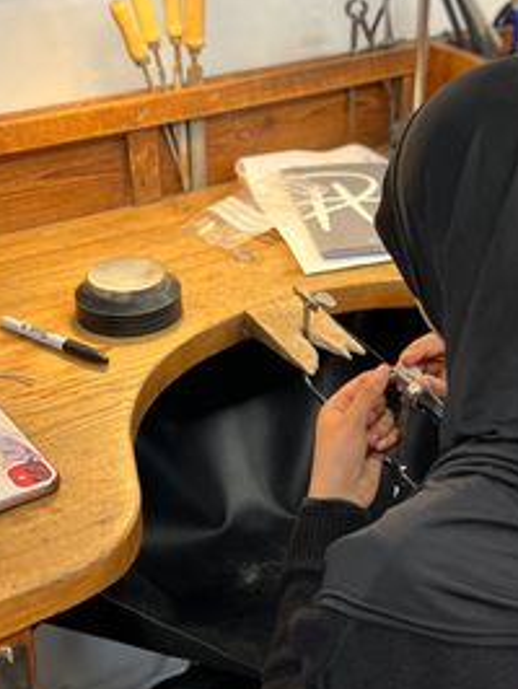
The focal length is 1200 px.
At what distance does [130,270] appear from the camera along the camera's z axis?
1.29m

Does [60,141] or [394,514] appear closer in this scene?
[394,514]

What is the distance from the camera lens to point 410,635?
2.39ft

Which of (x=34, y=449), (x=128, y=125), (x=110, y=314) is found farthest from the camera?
(x=128, y=125)

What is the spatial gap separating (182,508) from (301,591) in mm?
497

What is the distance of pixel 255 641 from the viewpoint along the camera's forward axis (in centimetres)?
130

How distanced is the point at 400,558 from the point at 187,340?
544 millimetres

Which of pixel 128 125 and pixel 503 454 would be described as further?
pixel 128 125

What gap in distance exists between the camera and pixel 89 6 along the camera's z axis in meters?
1.51

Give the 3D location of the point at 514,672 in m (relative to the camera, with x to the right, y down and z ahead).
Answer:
(0.15, 0.20, 0.72)

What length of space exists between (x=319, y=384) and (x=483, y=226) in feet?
1.97

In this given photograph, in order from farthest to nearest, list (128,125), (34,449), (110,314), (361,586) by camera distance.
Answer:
(128,125), (110,314), (34,449), (361,586)

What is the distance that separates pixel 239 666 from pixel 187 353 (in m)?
0.32

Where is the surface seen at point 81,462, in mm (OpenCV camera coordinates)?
(-152, 101, 1040)

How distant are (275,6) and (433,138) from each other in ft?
2.81

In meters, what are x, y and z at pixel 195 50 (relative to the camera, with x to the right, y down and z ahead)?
(-0.08, -0.37, 1.50)

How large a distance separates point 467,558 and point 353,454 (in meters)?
0.33

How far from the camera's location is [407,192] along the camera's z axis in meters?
0.91

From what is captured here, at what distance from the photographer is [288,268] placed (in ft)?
4.53

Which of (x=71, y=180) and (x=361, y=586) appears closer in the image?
(x=361, y=586)

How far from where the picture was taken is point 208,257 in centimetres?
142

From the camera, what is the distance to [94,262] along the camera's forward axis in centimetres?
142

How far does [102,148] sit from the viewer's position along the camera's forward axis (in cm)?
151
